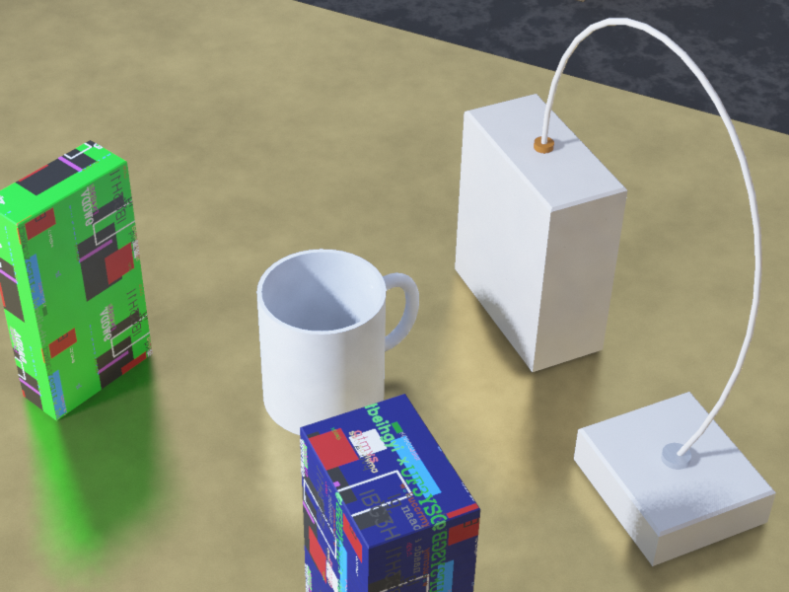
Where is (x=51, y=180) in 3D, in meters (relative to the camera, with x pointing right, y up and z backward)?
(-0.223, 0.075, -0.932)

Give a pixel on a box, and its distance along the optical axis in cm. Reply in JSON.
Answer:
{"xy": [72, 278], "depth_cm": 96.0}

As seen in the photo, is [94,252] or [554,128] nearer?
[94,252]

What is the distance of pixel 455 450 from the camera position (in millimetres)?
1001

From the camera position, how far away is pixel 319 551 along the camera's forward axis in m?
0.817

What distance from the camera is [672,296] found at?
1127mm

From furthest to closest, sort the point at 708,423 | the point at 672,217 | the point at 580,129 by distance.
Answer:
the point at 580,129 → the point at 672,217 → the point at 708,423

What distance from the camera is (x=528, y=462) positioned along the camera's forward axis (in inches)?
39.12

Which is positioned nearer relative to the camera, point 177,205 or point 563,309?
point 563,309

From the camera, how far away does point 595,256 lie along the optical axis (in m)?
1.006

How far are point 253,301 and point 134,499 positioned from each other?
0.695ft

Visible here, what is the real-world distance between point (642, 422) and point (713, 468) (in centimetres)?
5.8

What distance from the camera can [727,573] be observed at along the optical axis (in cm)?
92.5

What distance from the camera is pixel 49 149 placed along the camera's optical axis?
125.9cm

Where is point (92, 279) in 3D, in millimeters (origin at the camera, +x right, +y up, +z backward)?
(-206, 11, -976)

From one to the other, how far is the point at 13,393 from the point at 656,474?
46.0 cm

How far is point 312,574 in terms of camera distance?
0.849 meters

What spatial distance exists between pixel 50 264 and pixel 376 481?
308 mm
